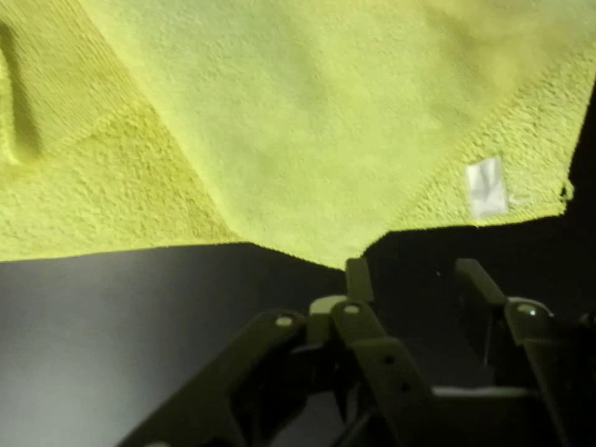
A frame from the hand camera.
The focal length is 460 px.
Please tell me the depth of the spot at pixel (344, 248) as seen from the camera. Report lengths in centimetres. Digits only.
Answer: 25.6
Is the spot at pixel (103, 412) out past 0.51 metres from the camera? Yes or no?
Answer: No.
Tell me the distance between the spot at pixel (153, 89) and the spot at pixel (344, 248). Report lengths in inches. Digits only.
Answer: 5.0
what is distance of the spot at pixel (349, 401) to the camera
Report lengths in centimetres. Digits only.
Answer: 10.4
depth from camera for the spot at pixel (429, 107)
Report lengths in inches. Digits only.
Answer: 8.1
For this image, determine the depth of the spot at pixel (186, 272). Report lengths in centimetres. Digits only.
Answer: 26.9
